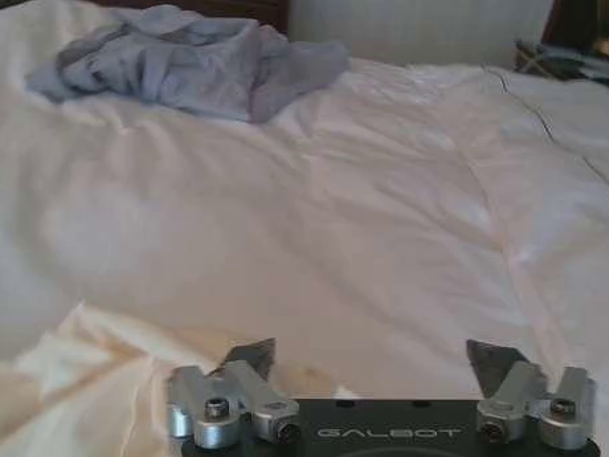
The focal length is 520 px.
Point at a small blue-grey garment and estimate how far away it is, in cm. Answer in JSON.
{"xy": [215, 66], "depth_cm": 93.1}
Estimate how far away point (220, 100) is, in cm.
89.7
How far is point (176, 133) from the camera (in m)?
0.801
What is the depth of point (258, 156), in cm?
77.9
